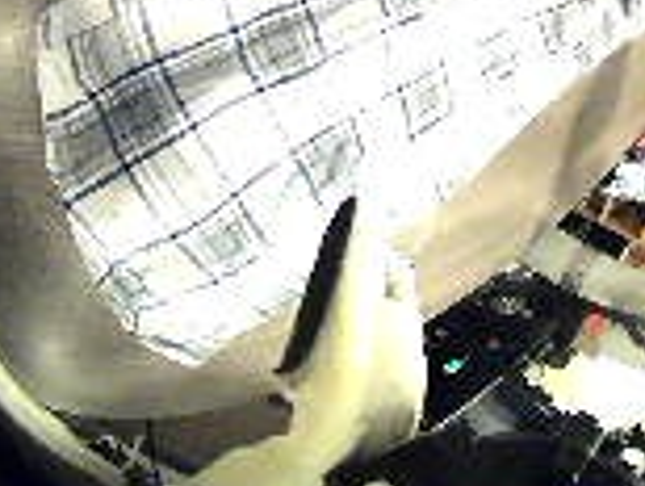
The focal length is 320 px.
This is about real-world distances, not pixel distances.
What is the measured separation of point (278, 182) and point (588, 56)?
0.296 meters

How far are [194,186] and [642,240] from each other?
291.2cm

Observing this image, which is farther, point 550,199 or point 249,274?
point 550,199

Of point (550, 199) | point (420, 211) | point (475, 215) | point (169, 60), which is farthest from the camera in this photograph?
point (550, 199)

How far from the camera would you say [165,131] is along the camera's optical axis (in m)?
0.121

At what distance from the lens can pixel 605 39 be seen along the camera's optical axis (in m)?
0.184

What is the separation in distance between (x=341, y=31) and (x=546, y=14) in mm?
166

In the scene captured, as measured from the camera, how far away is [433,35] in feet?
0.427

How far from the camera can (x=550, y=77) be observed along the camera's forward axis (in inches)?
7.31

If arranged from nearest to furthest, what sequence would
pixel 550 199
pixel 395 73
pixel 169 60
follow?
1. pixel 169 60
2. pixel 395 73
3. pixel 550 199

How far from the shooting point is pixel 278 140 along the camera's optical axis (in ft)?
0.454

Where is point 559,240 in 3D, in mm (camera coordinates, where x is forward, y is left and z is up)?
(510, -418, -36)

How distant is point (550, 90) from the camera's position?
0.196 m

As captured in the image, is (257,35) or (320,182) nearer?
(257,35)

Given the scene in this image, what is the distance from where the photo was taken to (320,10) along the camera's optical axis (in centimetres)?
10.8

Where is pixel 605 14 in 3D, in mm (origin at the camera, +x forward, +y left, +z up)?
(163, -265, 193)

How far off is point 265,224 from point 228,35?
3.09 inches

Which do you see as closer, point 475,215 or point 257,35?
point 257,35

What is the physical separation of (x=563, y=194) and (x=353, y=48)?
43.8 cm

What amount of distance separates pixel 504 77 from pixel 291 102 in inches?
5.74

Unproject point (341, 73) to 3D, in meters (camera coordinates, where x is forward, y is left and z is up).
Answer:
(0.129, -0.005, 0.072)

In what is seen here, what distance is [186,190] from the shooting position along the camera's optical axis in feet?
0.430

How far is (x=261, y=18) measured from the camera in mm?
105
